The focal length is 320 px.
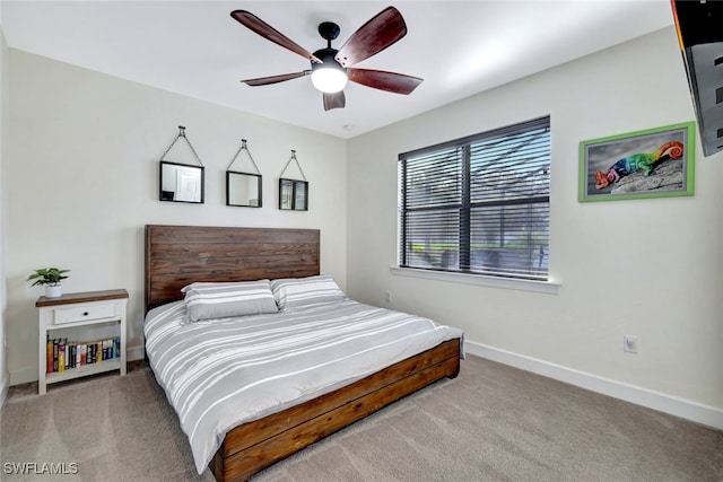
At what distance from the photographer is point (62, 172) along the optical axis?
8.91 ft

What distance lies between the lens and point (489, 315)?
317 centimetres

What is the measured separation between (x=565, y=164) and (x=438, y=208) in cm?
130

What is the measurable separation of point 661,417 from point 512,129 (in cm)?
246

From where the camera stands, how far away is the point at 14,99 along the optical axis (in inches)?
99.4

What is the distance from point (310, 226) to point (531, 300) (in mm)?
2745

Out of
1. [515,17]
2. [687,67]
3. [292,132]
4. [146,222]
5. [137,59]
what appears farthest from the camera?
[292,132]

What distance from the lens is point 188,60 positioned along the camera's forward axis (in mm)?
2615

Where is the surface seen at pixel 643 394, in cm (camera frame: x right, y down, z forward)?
(202, 110, 232)

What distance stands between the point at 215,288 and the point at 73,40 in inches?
84.5

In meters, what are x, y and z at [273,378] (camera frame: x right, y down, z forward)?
(-0.45, 0.71, 1.68)

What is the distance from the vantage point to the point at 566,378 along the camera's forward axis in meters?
2.67

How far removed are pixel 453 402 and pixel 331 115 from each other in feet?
10.4

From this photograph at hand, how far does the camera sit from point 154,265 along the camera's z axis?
10.0ft

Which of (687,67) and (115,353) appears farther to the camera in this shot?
(115,353)

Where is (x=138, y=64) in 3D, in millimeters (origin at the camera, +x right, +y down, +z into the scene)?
(-1865, -1473, 2703)

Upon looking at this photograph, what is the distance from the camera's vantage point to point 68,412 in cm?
215

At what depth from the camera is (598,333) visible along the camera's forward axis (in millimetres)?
2521

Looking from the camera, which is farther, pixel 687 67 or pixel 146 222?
pixel 146 222

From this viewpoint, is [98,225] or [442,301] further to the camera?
[442,301]

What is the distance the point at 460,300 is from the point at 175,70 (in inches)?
135

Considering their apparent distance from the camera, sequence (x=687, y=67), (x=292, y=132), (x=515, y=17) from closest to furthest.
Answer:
(x=687, y=67), (x=515, y=17), (x=292, y=132)

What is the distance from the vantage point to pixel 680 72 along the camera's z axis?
7.03ft
